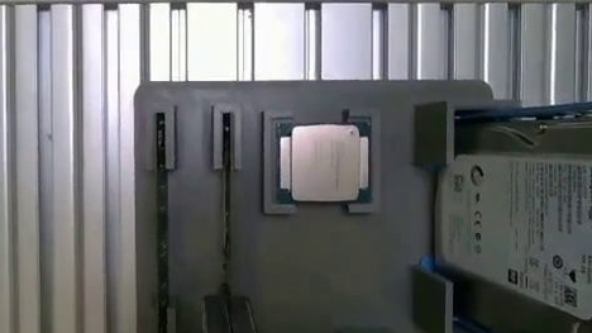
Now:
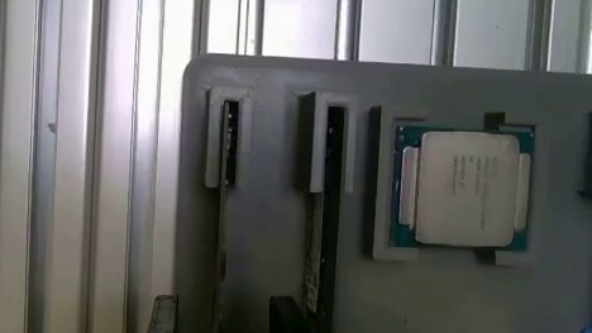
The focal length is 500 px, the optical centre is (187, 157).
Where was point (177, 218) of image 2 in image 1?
[135, 193]
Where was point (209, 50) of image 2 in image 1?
[151, 78]
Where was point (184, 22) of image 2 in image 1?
[133, 61]
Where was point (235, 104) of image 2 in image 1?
[162, 115]
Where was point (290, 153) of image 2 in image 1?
[208, 145]
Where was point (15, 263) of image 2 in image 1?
[29, 229]
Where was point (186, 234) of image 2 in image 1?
[141, 204]
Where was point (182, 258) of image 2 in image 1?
[140, 220]
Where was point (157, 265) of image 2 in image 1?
[124, 226]
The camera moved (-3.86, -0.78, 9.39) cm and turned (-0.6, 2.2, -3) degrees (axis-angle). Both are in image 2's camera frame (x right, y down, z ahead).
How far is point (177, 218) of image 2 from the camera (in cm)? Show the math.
Same point in image 1: (135, 193)
Lens distortion: small
Corrected for the turn = (135, 193) rotated by (0.6, -2.2, 3) degrees = (114, 185)
Parallax in x = 114 − 177 = -63 px
Pixels from centre = 114 − 187 = -73 px
Depth = (focal length × move right − pixels from centre × move ahead) / parallax = (500 × (-3.86) − (-73) × 9.39) / (-63) = (-1930 − (-685.47)) / (-63) = -1244.53 / (-63) = 19.8 cm
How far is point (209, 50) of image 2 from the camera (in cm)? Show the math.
Same point in image 1: (151, 78)
Lens distortion: small
Corrected for the turn = (151, 78) rotated by (0.6, -2.2, 3) degrees = (136, 70)
Parallax in x = 136 − 209 = -73 px
Pixels from centre = 136 − 187 = -51 px
Depth = (focal length × move right − pixels from centre × move ahead) / parallax = (500 × (-3.86) − (-51) × 9.39) / (-73) = (-1930 − (-478.89)) / (-73) = -1451.11 / (-73) = 19.9 cm
